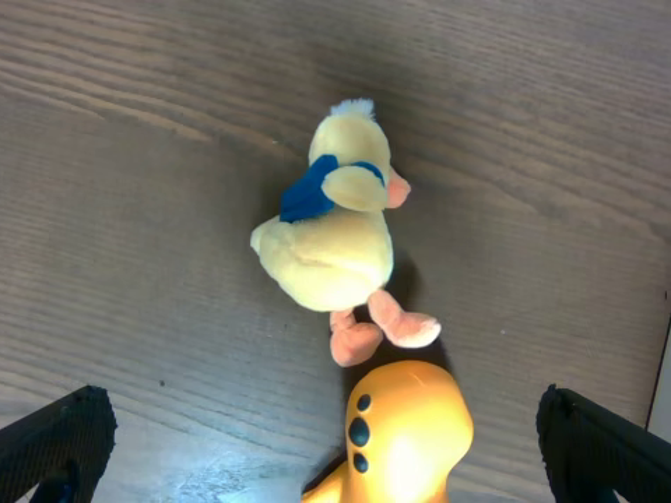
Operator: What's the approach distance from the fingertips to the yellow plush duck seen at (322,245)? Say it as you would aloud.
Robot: Fourteen centimetres
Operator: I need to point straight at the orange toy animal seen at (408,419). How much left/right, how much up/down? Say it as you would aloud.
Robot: Right four centimetres, down ten centimetres
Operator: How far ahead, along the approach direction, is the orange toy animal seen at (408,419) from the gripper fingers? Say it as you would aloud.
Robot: Nine centimetres
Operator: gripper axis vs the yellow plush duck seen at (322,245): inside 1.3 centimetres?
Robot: No
